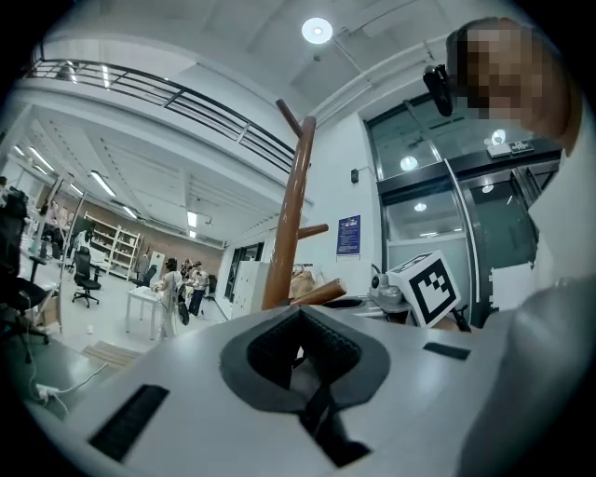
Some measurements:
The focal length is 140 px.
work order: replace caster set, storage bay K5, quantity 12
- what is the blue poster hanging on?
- wall
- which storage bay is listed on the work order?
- the work order lists storage bay K5.
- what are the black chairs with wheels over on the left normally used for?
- sitting at a desk
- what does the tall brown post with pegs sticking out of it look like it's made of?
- it looks like it's made of polished wood.
- At what distance from the camera does the pole at pixel (284,224) appear (m)? Answer in JSON.
- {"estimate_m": 0.20}
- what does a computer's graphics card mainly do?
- renders images for the display
